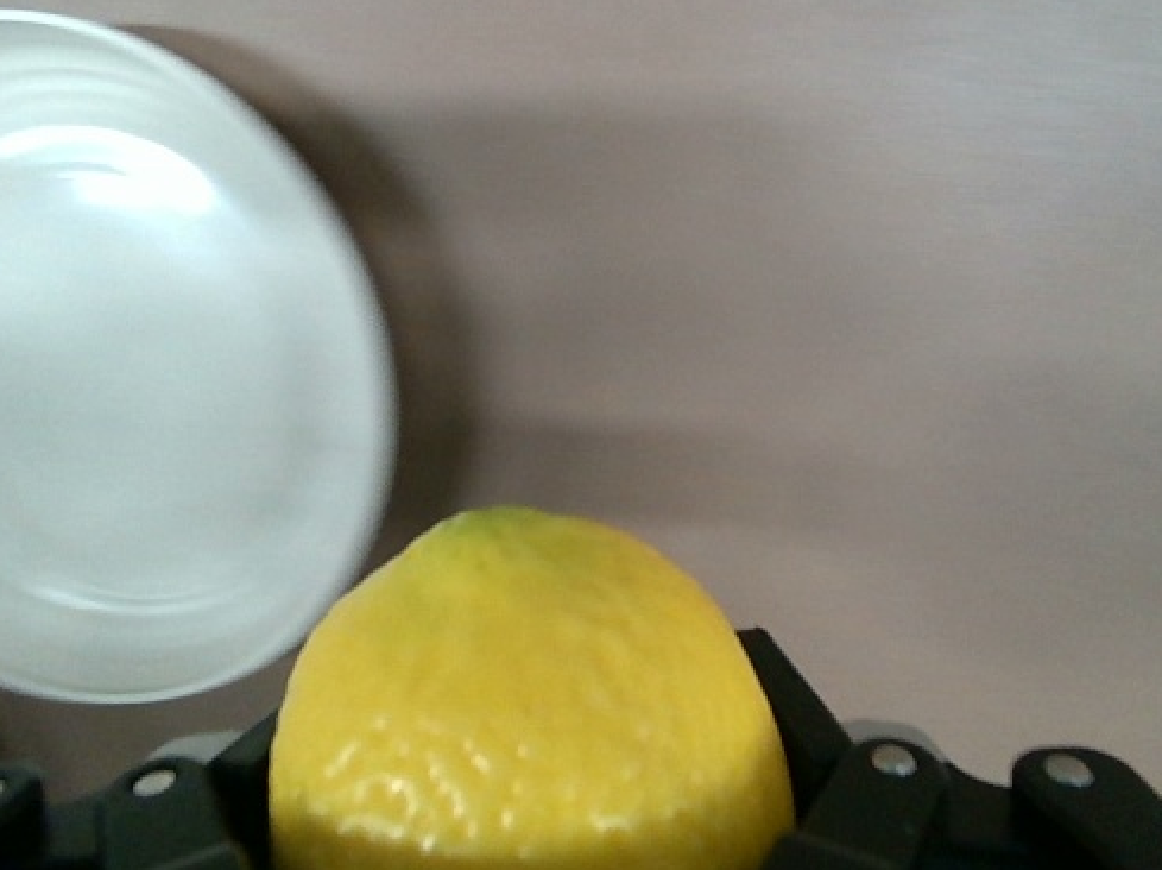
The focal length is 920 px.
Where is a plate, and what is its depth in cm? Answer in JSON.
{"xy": [127, 372], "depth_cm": 26.5}
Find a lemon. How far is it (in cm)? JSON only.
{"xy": [528, 704], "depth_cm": 10.4}
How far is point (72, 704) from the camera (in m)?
0.308
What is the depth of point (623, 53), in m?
0.239
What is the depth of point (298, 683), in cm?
11.6
